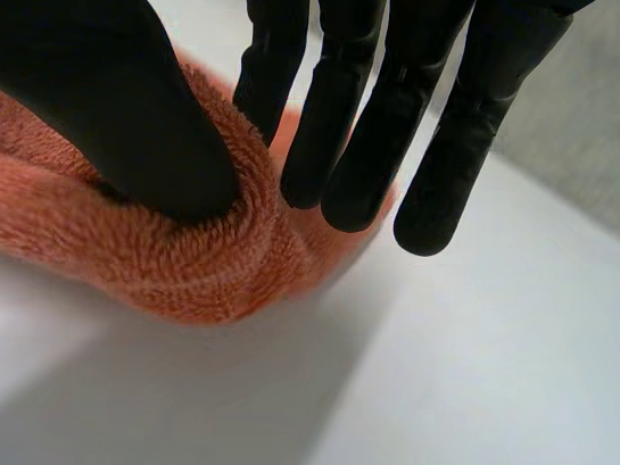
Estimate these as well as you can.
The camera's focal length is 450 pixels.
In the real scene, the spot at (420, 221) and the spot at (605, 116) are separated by 56.3 cm, point to point.
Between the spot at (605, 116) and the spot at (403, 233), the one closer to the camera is the spot at (403, 233).
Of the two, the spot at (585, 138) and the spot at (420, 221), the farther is the spot at (585, 138).
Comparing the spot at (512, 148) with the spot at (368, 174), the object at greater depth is the spot at (512, 148).
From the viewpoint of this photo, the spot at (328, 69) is 14.4 cm away.
